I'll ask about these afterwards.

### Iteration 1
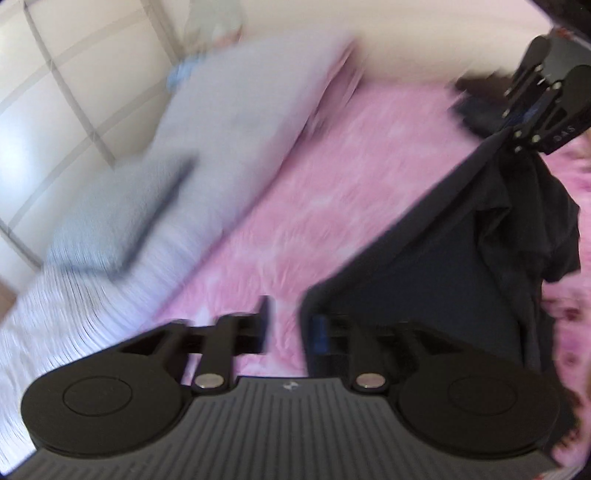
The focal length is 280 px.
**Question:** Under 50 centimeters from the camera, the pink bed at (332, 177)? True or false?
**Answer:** false


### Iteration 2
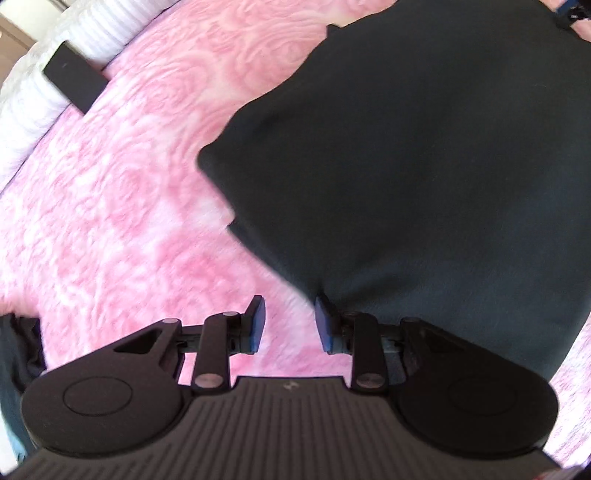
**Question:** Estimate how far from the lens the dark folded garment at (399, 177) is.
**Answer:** The dark folded garment at (399, 177) has a depth from the camera of 15.9 centimeters.

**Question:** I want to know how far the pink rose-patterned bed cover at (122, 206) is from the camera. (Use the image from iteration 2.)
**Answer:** The pink rose-patterned bed cover at (122, 206) has a depth from the camera of 23.6 centimeters.

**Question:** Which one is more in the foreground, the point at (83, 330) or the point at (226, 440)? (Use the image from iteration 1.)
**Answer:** Of the point at (83, 330) and the point at (226, 440), nearest the camera position is the point at (226, 440).

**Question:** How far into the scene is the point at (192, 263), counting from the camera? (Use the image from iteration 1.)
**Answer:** Looking through the camera, the point at (192, 263) is about 53.5 centimeters away.

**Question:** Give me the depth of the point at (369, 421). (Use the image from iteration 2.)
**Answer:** Along the camera's viewing axis, the point at (369, 421) is 4.8 centimeters out.

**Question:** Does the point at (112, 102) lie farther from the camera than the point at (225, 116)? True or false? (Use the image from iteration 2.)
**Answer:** true

